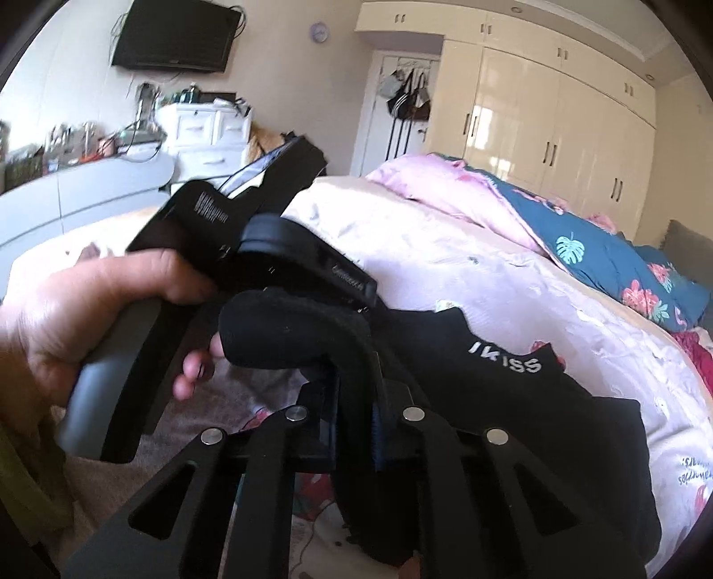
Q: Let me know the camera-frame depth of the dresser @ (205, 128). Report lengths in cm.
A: Somewhere near 111.7 cm.
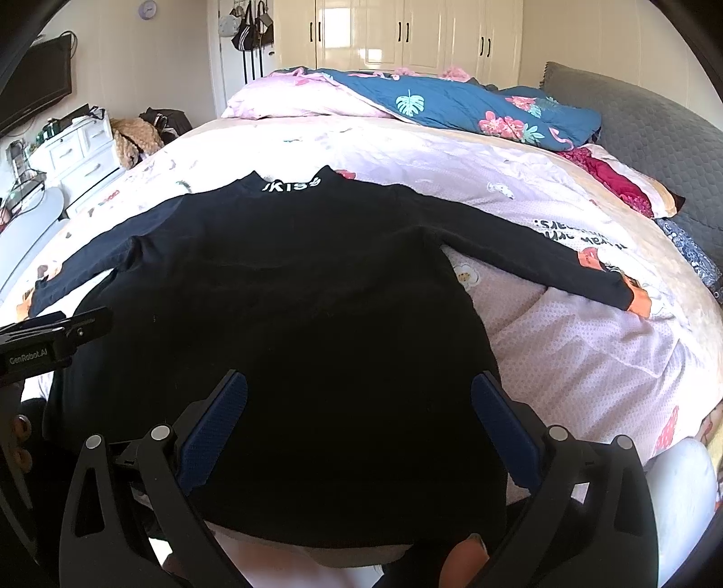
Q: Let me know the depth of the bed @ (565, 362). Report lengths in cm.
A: Somewhere near 17.4 cm.
